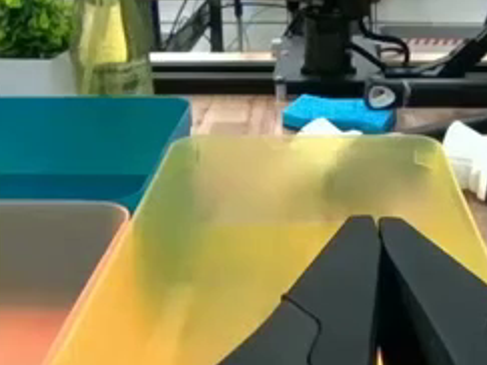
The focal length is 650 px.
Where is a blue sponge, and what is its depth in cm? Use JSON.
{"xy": [349, 115], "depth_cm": 67.3}
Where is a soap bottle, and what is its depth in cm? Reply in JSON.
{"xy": [113, 27], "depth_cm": 59.9}
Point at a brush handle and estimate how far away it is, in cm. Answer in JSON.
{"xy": [389, 93], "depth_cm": 72.4}
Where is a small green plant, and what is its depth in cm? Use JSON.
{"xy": [21, 27], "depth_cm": 69.8}
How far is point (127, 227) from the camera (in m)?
0.351
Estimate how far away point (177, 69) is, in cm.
85.4
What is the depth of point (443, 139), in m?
0.604
